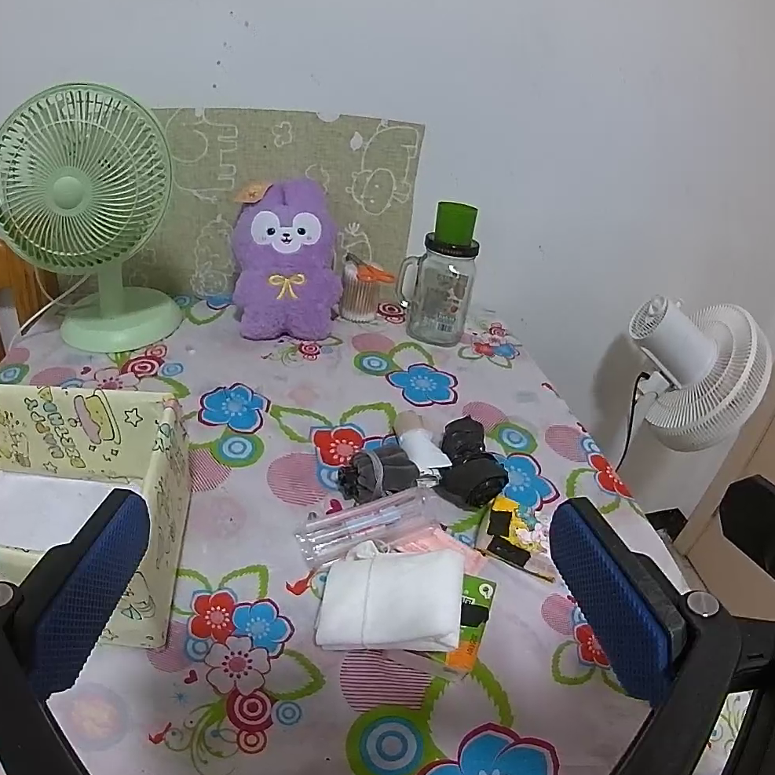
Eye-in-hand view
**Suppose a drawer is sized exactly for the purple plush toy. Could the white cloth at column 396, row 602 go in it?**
Yes.

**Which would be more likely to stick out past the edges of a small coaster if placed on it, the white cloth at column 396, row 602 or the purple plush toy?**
The purple plush toy.

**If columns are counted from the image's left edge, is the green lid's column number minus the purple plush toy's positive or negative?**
Positive.

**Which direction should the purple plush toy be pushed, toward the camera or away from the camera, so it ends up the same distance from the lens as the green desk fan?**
Toward the camera.

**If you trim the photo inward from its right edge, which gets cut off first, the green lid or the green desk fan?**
The green lid.

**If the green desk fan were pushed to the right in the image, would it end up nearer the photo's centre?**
Yes.

